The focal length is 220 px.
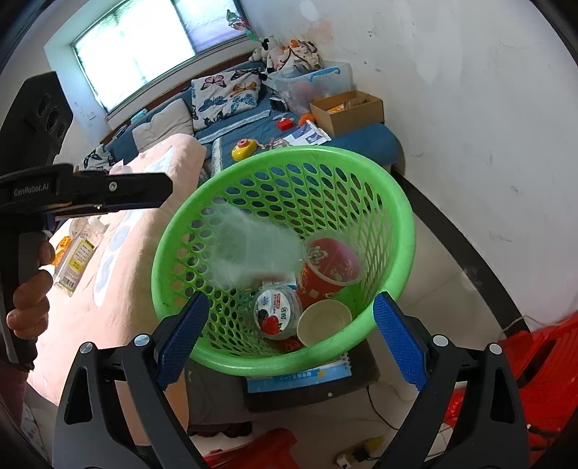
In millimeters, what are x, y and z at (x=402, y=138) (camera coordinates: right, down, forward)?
(458, -388, 770)

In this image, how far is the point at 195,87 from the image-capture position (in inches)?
56.14

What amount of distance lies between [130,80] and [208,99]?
4.826 ft

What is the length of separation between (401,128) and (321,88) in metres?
0.41

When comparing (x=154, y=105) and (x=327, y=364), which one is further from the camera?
(x=154, y=105)

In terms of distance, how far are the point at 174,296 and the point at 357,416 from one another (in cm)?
69.2

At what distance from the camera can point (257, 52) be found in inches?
54.84

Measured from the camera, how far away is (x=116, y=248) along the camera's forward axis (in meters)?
0.27

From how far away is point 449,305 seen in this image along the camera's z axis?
0.65 m

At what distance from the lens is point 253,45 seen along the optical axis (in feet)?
5.91

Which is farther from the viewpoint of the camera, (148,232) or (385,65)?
(385,65)

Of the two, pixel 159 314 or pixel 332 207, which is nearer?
pixel 159 314

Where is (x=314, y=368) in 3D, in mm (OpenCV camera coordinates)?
(39, 232, 327)

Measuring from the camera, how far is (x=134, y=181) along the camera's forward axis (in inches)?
4.08

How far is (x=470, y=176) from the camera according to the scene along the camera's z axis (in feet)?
1.66

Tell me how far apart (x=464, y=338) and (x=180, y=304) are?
873 mm

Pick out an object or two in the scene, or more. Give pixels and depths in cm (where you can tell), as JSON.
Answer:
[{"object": "pink blanket", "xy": [108, 306], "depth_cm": 19.7}, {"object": "red cup", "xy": [326, 267]}]

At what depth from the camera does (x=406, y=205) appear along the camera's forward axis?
0.18 meters
